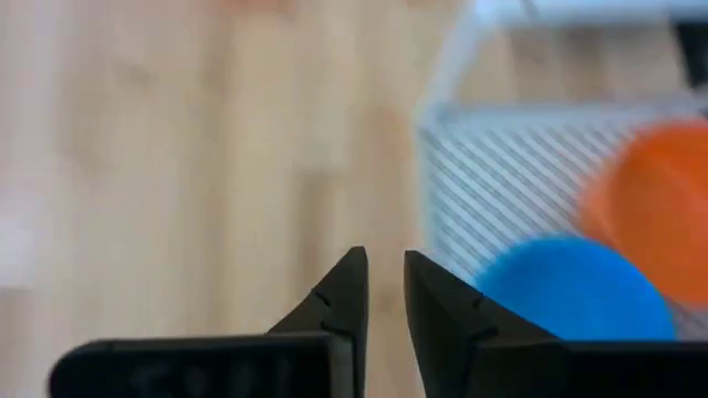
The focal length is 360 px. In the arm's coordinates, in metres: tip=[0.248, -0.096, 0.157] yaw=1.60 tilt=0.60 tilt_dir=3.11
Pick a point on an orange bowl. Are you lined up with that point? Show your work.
Orange bowl: pixel (645, 199)
Spot straight below the gripper: (362, 281)
Offset right in the picture ≈ 0.201 m
Offset up in the picture ≈ 0.056 m
Picture right, in the arm's axes = (cos(yaw), sin(yaw)) = (cos(1.60), sin(1.60)) = (-0.029, 1.000)
Picture up, in the arm's axes = (-sin(yaw), cos(yaw)) = (-1.000, -0.029)
Move = offset right · picture right + offset up · picture up = 0.201 · (-0.029, 1.000) + 0.056 · (-1.000, -0.029) = (-0.062, 0.199) m
New position = tip + move = (0.248, -0.096) + (-0.062, 0.199) = (0.186, 0.103) m
Length of the move = √((-0.062)² + 0.199²) = 0.208 m
Lined up (within 0.02 m)? 0.208 ≥ 0.02, so no
